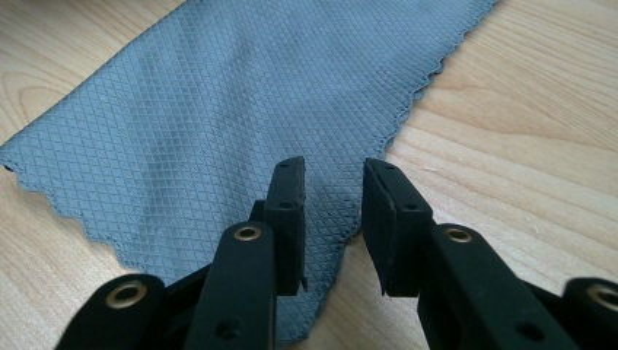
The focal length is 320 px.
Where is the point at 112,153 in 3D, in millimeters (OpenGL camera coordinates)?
(-76, 9, -123)

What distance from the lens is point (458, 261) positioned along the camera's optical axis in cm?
6.1

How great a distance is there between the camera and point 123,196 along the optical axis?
0.116 m

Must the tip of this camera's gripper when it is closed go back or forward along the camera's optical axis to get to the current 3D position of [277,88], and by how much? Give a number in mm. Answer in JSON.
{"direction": "forward", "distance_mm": 29}

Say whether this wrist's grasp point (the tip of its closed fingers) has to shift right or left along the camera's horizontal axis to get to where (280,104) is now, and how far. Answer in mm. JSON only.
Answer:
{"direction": "left", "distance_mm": 21}

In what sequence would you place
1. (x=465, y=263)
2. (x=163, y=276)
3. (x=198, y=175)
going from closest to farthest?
(x=465, y=263)
(x=163, y=276)
(x=198, y=175)

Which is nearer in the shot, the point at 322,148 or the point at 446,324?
the point at 446,324

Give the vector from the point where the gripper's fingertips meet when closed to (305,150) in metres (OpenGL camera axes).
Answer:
(-0.010, 0.018, -0.013)

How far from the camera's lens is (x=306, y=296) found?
10.1 centimetres

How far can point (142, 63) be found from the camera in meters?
0.143

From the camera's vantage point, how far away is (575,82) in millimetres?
147

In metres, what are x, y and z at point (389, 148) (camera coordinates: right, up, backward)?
(0.033, 0.011, -0.128)

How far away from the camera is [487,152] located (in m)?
0.128

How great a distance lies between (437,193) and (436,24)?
98 millimetres

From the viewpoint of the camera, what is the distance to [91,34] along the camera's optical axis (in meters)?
0.157

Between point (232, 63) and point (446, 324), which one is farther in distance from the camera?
point (232, 63)

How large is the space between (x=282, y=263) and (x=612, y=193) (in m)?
0.132

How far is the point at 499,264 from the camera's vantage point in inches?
2.37

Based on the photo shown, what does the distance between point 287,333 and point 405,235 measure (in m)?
0.048

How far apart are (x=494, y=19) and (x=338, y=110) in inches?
4.21

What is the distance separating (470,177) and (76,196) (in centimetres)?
14.7

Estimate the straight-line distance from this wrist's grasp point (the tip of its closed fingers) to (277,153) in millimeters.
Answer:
30

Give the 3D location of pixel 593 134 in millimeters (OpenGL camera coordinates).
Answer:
(121, 17, -133)

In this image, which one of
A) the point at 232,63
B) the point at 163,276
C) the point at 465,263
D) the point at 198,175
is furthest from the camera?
the point at 232,63

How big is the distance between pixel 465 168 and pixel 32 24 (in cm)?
21.8

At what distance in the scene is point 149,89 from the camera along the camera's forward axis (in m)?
0.138
